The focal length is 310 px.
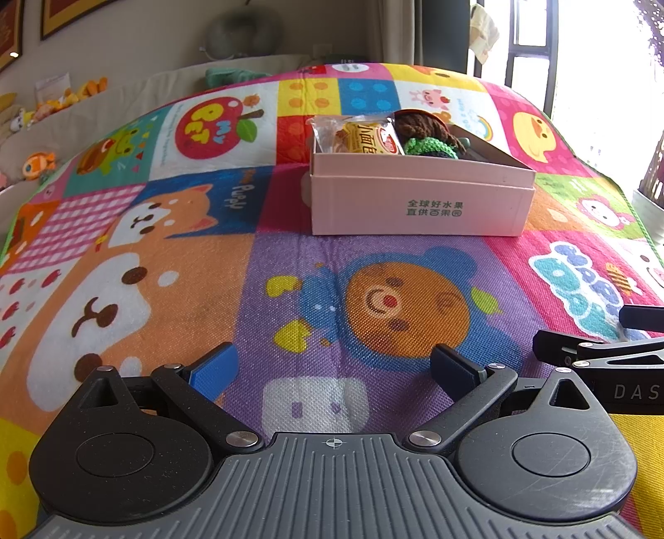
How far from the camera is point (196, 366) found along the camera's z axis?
10.1 cm

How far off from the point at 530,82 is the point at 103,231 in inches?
128.33

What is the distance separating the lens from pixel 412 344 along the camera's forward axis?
0.541 ft

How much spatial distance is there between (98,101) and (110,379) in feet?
4.833

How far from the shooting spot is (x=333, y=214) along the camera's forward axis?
24.0 cm

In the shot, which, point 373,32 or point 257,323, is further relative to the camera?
point 373,32

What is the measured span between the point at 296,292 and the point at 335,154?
10.2 cm

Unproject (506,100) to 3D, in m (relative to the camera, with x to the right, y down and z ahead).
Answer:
(0.352, -0.350, 0.484)

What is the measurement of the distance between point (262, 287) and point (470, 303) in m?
0.139

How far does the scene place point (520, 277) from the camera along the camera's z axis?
0.213 metres

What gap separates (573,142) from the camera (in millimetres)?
1797

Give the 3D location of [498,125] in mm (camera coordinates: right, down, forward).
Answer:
(304, -273, 465)

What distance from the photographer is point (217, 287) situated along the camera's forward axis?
0.200 metres

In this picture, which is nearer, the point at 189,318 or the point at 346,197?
the point at 189,318

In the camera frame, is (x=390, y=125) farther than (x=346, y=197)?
Yes

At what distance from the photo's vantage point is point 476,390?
8.0 cm

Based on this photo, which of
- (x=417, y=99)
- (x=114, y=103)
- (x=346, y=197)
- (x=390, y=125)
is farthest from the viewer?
(x=114, y=103)

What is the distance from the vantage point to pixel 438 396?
0.138m

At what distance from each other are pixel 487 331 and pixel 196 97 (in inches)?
22.40

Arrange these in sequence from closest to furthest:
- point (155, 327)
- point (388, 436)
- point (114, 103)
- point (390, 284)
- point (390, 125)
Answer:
point (388, 436) → point (155, 327) → point (390, 284) → point (390, 125) → point (114, 103)

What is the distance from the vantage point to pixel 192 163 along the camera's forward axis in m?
0.410

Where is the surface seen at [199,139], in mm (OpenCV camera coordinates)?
(-205, -207, 418)

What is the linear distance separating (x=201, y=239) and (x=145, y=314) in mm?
93
